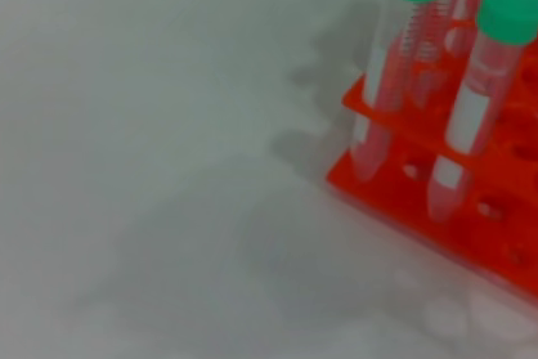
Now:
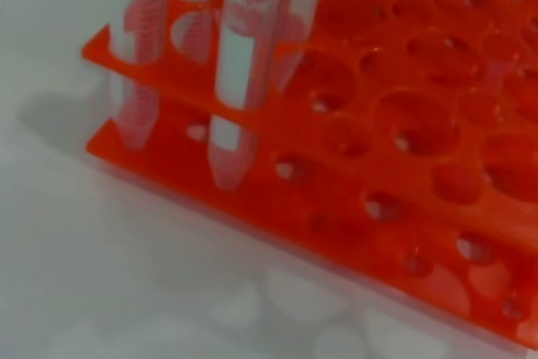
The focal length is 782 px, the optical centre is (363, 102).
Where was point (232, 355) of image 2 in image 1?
out of view
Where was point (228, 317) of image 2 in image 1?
[441, 328]
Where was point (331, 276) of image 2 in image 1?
[525, 304]
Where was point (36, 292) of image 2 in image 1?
[291, 289]
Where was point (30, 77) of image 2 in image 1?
[278, 115]
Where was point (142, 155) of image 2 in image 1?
[368, 186]
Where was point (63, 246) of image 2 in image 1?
[310, 255]
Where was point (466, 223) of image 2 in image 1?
out of view
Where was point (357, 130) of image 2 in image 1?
out of view
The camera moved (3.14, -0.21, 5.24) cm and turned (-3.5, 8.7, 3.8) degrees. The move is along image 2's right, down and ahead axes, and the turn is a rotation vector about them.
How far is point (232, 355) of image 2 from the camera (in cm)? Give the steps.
Same point in image 1: out of view, so can't triangulate
Depth by eye ≈ 24.0 cm
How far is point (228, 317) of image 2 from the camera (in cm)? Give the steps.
Same point in image 1: (441, 328)
Lens distortion: small
Corrected for the turn = (441, 328) rotated by (3.5, -8.7, -3.8) degrees = (335, 274)
Shift in x = 335 - 228 = 107 px
Pixels from centre = 335 - 363 = -28 px
Depth = (focal length · move right - pixels from centre · move ahead) / shift = (782 · 3.14 - (-28) · 5.24) / 107 = (2455.48 - (-146.72)) / 107 = 2602.2 / 107 = 24.3 cm
